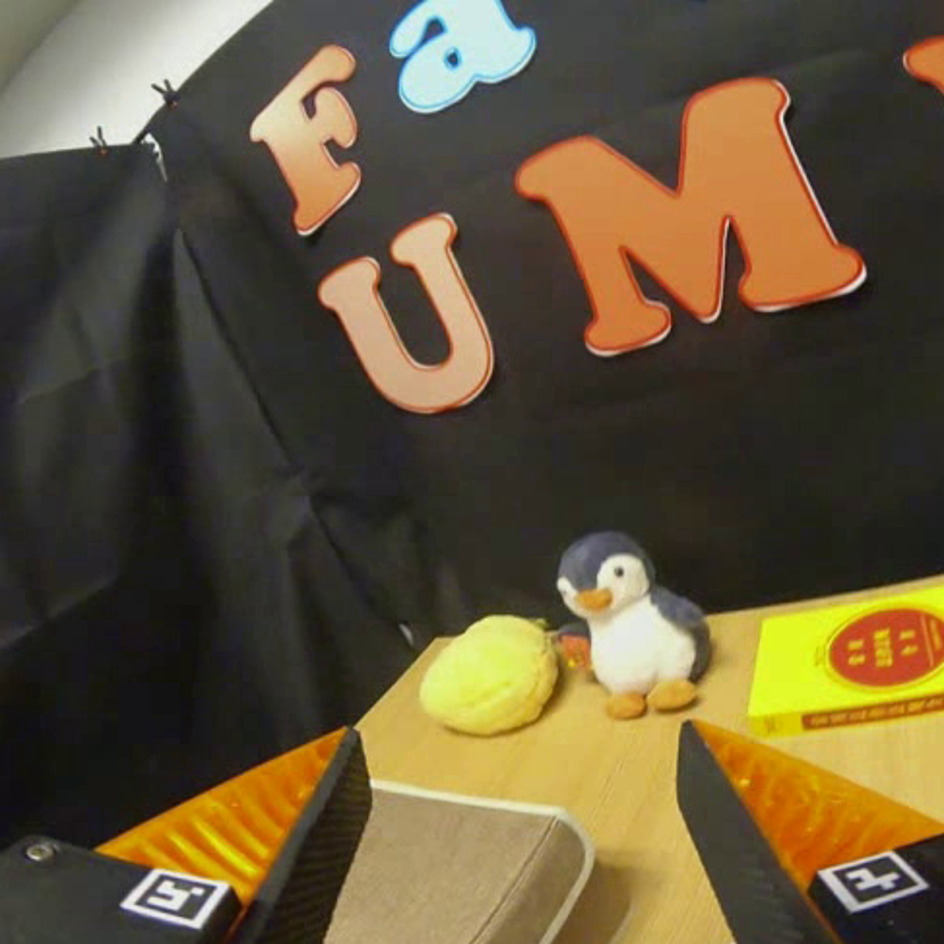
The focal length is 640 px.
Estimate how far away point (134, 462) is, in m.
1.005
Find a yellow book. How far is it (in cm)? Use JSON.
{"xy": [900, 656], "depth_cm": 48.7}
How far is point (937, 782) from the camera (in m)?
0.362
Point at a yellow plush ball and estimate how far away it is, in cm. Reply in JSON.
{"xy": [495, 669], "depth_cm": 67.1}
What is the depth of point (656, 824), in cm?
45.9
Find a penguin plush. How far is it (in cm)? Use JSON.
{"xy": [650, 636], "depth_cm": 62.0}
